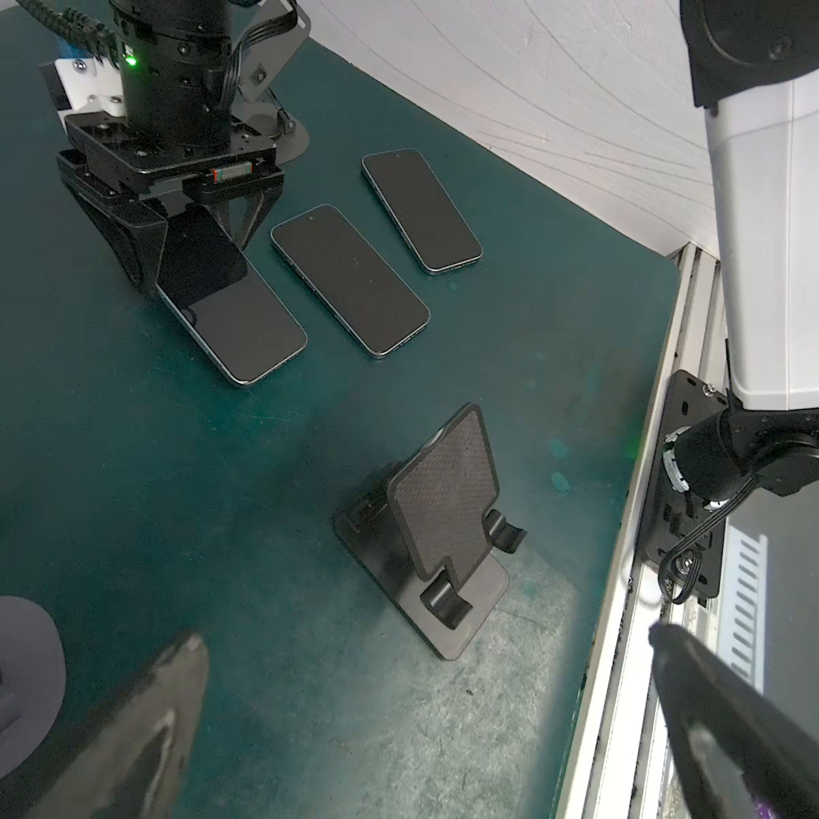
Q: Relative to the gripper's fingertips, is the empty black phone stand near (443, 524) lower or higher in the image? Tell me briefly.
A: In the image, the empty black phone stand near (443, 524) appears higher than the gripper's fingertips.
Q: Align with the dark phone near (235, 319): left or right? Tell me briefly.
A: Easy: left.
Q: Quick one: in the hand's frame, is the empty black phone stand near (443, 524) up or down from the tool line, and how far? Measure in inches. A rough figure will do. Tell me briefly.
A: Shift 3 inches down.
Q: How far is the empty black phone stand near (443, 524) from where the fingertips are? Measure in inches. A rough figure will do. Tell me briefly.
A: Distance is 6 inches.
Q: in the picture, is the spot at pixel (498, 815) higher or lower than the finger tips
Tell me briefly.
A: The spot at pixel (498, 815) is lower in the picture.
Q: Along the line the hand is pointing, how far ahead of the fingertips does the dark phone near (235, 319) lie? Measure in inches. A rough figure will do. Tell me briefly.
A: Around 11 inches forward.
